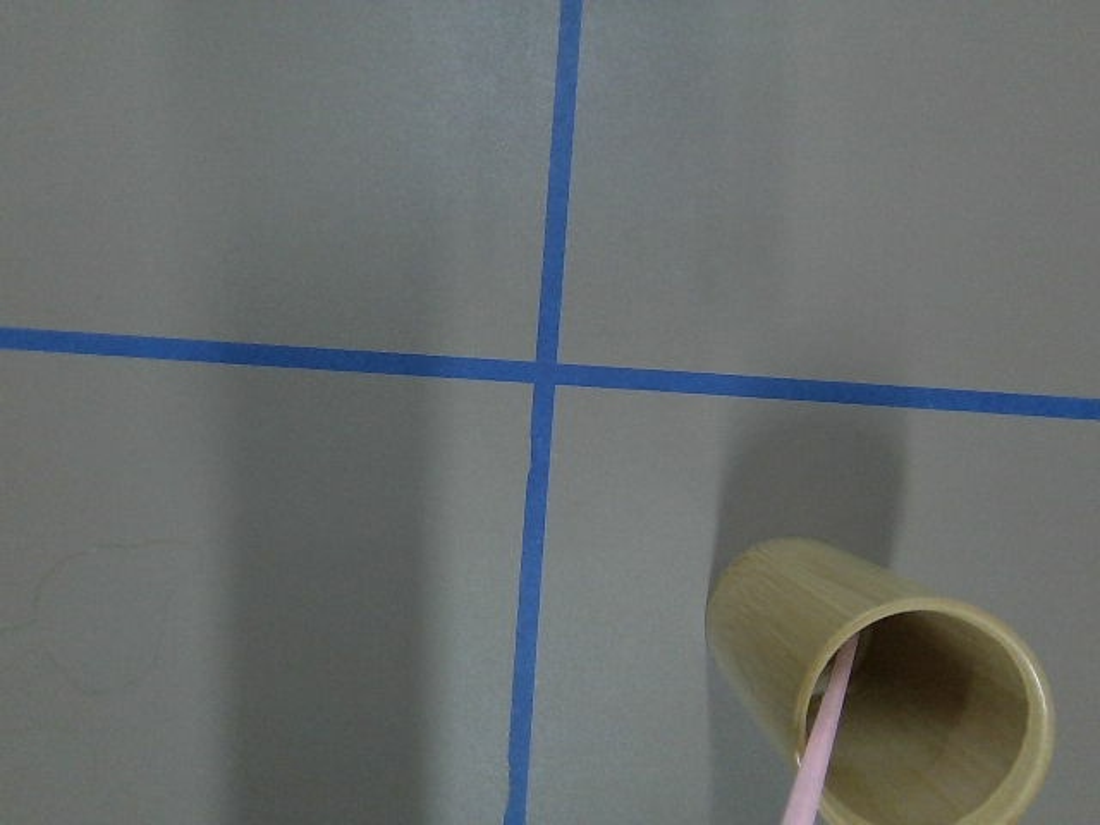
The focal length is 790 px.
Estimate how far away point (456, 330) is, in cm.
36.7
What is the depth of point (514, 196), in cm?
36.7
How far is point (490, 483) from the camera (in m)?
0.37
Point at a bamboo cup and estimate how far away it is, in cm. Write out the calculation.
Location: (946, 739)
Edges: (706, 632), (1043, 775)
Apparent size = sqrt((1043 - 706)**2 + (775 - 632)**2) = 366 px
True size ~ 13.8 cm
Depth = focal length * true size / apparent size = 790 * 13.8 / 366 = 29.8 cm
